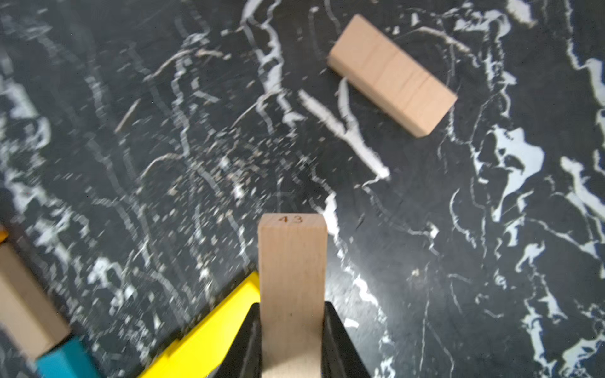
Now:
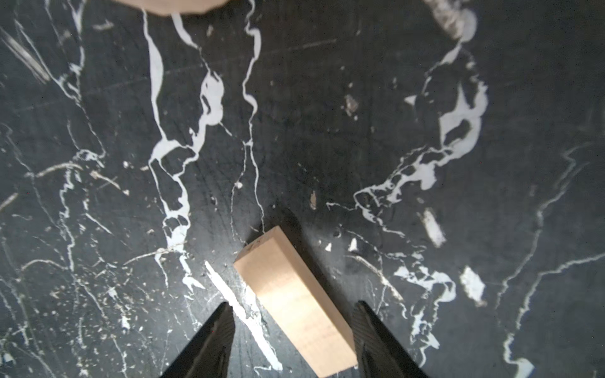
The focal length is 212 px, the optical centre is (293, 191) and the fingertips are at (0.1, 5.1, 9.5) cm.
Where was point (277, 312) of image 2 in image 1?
[378, 79]
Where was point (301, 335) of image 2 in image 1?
[400, 95]
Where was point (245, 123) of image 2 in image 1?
out of view
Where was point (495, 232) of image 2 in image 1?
out of view
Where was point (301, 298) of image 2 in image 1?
[394, 54]
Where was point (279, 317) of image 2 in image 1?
[379, 84]
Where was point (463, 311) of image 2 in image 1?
[523, 38]
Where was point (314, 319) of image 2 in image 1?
[409, 70]
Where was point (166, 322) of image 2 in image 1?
[275, 172]
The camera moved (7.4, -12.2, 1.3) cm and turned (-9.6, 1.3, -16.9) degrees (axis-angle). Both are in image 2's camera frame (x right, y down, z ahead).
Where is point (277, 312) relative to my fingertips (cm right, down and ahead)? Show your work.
Match in image 1: (378, 79)
Lens distortion: small
With the camera's turn undone = (378, 79) rotated by (9.6, -1.3, 16.9) degrees = (417, 64)
Parallax in y = 64 − 312 = -248 px
Pixels from centre = 64 − 191 = -127 px
Depth = (focal length × move down − pixels from centre × move ahead) / parallax = (212 × (-12.2) − (-127) × 1.3) / (-248) = (-2586.4 − (-165.1)) / (-248) = -2421.3 / (-248) = 9.8 cm
Right of the camera ≈ -0.7 cm
Down from the camera ≈ 5.2 cm
Offset = (right, down, depth) − fingertips = (-0.7, 5.2, 9.8) − (0.1, 5.1, 9.5) = (-0.8, 0.1, 0.3) cm
If I closed now, would that point be between the fingertips? yes
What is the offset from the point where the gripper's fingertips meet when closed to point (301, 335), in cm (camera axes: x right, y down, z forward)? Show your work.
Match in image 1: (400, 95)
Lens distortion: small
With the camera's turn undone = (400, 95) rotated by (9.6, -1.3, 16.9) degrees = (433, 89)
Parallax in y = 89 − 335 = -246 px
Pixels from centre = 89 − 191 = -102 px
Depth = (focal length × move down − pixels from centre × move ahead) / parallax = (212 × (-12.2) − (-102) × 1.3) / (-246) = (-2586.4 − (-132.6)) / (-246) = -2453.8 / (-246) = 10.0 cm
Right of the camera ≈ 0.3 cm
Down from the camera ≈ 6.4 cm
Offset = (right, down, depth) − fingertips = (0.3, 6.4, 10.0) − (0.1, 5.1, 9.5) = (0.2, 1.3, 0.5) cm
If I closed now, would that point be between the fingertips? maybe
